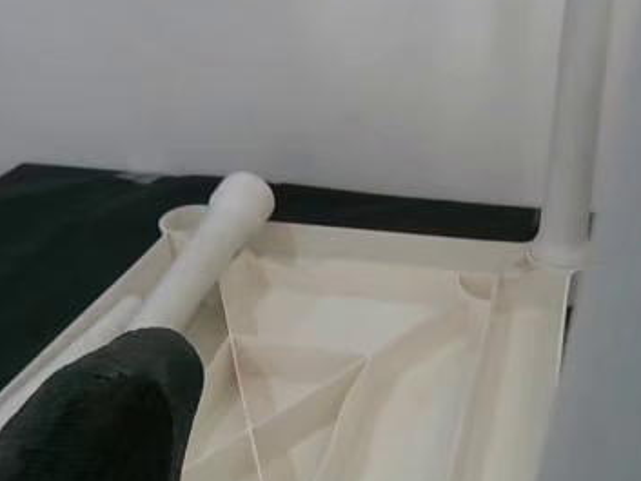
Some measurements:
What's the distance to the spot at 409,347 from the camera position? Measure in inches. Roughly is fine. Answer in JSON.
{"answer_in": 18}

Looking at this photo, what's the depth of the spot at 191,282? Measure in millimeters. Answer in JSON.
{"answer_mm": 501}

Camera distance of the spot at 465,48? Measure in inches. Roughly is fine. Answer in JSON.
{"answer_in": 27}

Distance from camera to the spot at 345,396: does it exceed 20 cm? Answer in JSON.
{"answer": true}

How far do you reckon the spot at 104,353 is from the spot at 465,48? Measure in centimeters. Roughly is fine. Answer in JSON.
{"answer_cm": 63}

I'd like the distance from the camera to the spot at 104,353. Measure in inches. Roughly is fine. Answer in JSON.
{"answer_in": 4}

